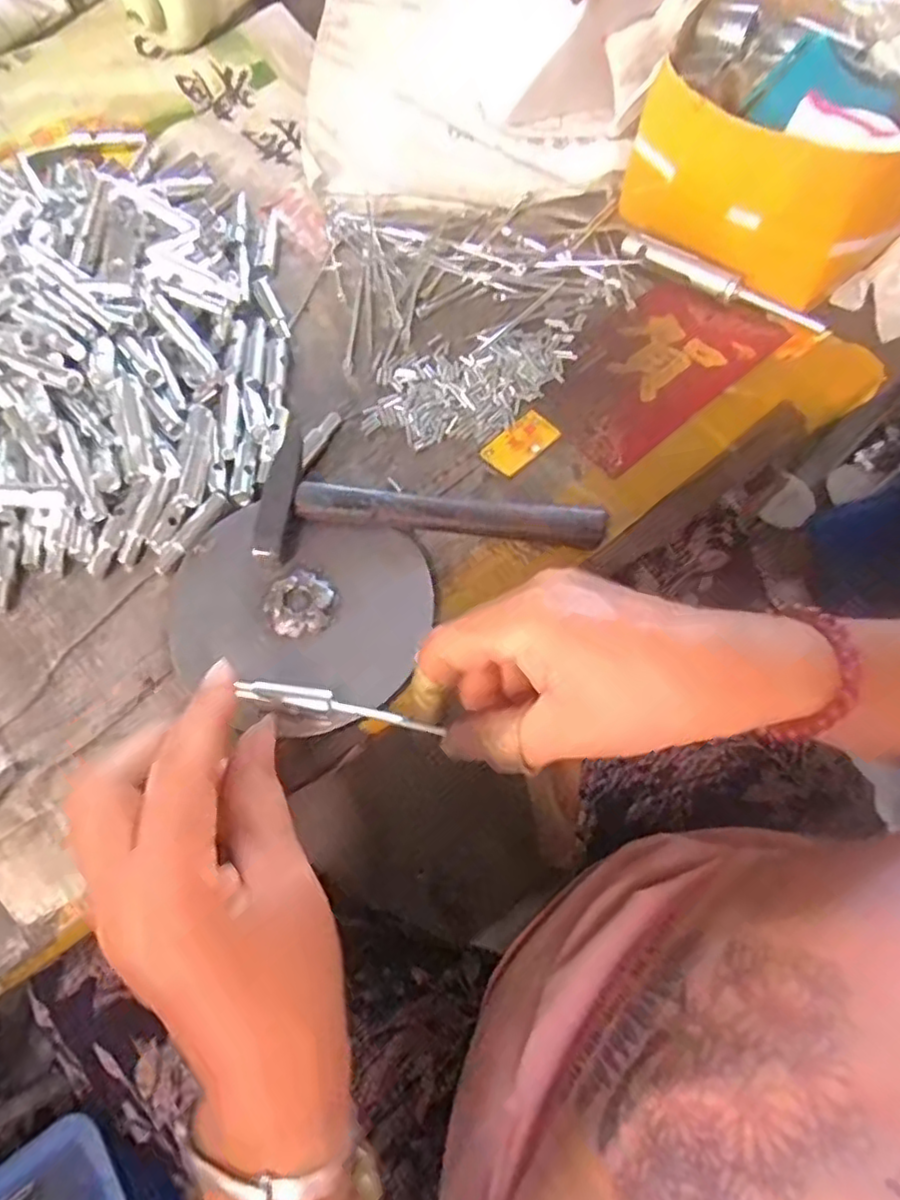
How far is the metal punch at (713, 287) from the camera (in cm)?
41.0
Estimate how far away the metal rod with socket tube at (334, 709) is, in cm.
28.9
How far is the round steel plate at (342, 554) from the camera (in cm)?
31.4
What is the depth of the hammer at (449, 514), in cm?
33.8
